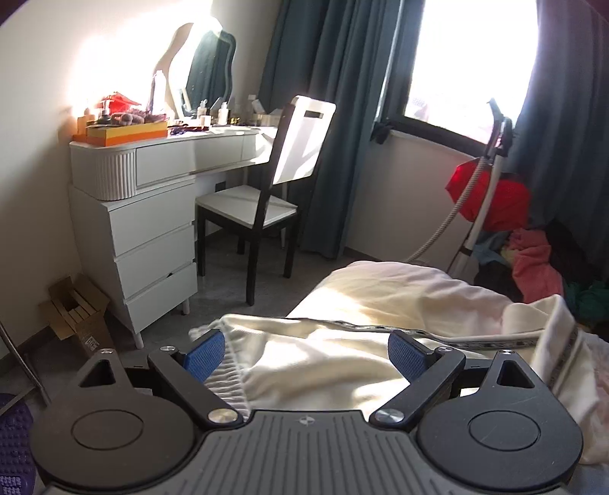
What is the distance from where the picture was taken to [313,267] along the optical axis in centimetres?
167.3

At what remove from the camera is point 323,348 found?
30.9 centimetres

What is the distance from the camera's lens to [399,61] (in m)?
1.299

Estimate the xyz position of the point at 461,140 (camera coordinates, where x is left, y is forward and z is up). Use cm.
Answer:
(-83.7, 130.0, 70.4)

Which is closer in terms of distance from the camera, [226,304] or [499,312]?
[499,312]

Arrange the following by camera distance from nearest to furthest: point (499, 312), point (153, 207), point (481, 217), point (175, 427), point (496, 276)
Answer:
point (175, 427), point (499, 312), point (153, 207), point (481, 217), point (496, 276)

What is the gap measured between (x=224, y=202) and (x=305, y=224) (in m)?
0.594

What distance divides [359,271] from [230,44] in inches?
53.88

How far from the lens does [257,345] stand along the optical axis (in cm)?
30.7

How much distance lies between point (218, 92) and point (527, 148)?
63.99 inches

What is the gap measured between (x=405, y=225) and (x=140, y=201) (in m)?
1.381

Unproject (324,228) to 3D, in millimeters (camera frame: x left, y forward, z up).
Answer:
(-86, 1711, 236)

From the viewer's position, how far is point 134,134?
66.5 cm

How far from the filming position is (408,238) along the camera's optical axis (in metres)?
1.625

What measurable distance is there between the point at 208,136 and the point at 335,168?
0.853 meters

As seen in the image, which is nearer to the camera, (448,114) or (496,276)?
(496,276)

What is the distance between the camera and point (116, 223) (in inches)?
26.84

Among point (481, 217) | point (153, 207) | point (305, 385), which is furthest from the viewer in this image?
point (481, 217)

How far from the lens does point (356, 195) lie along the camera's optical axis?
167.7cm

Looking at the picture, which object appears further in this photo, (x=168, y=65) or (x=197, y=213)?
(x=197, y=213)

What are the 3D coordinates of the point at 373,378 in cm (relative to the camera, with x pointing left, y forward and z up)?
(-6.9, 28.8, -12.1)

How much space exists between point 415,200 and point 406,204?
58mm

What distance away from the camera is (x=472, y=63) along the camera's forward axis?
109.5cm
